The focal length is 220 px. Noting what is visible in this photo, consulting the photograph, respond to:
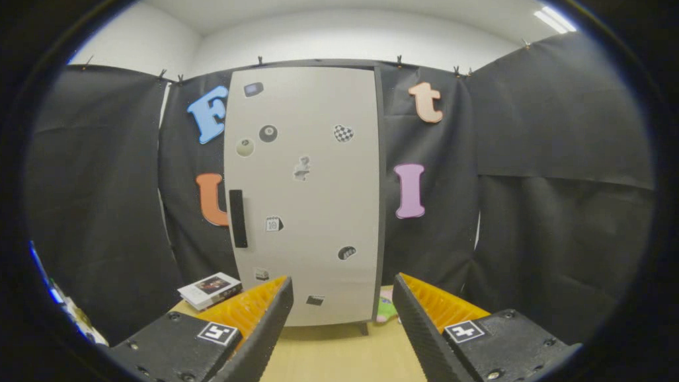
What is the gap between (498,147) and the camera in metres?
0.928

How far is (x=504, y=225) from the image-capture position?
0.904m

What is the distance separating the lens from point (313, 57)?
1058 millimetres

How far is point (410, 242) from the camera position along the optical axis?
1127mm

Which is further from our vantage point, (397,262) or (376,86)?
(397,262)

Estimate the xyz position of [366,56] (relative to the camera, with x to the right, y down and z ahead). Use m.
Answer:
(0.166, -0.941, 1.069)

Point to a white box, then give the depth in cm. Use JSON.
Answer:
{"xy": [211, 289], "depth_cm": 66.9}

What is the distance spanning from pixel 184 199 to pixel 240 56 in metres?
1.069

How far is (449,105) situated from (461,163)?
16.13 inches

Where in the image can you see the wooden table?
(336, 364)

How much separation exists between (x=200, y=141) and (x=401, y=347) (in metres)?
1.384

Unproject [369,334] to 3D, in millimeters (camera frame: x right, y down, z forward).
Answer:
(108, 564, 584)

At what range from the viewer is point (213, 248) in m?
0.974

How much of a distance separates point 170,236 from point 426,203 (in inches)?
59.04

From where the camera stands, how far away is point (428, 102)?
107.8cm

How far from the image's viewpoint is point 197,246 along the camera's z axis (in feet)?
3.191

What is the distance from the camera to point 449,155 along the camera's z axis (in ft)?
3.636
